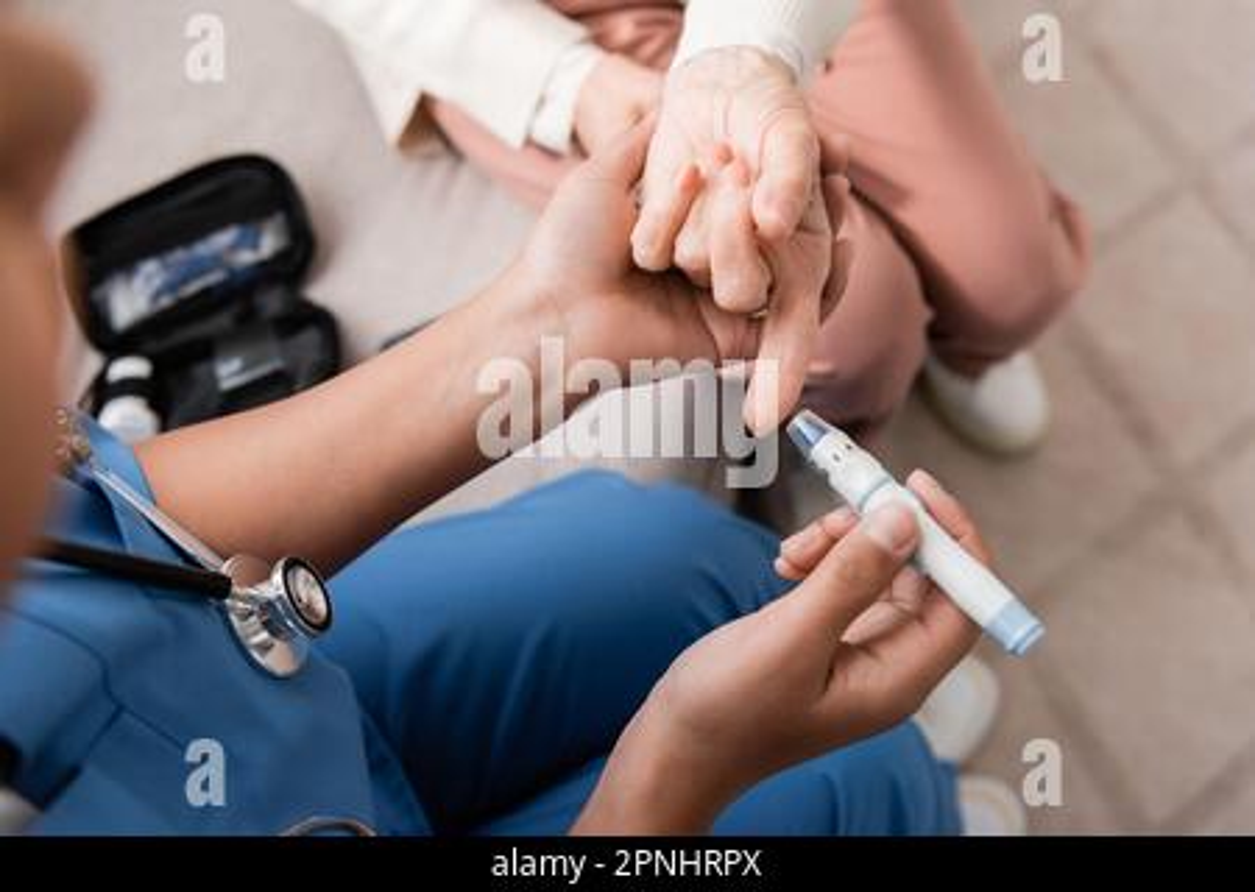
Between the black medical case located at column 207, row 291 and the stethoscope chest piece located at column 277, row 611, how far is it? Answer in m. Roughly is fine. 0.37 metres
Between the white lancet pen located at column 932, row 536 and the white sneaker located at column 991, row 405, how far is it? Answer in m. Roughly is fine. 0.54 metres
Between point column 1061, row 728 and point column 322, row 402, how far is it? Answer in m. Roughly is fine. 0.58 metres
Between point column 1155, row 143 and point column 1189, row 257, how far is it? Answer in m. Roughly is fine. 0.09 metres
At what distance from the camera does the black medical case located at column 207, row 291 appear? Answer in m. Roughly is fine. 1.09 metres
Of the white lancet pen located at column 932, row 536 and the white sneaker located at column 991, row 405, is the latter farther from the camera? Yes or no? Yes
